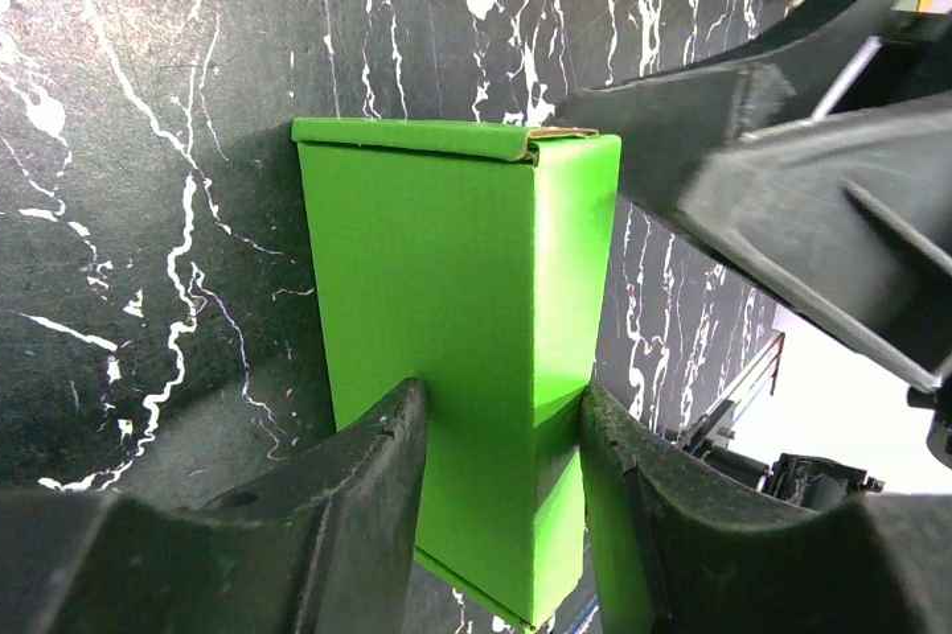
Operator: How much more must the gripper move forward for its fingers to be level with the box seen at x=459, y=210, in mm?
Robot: 12
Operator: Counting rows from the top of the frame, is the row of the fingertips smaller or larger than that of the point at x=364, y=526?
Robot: smaller
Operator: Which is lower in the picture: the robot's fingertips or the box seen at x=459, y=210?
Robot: the robot's fingertips
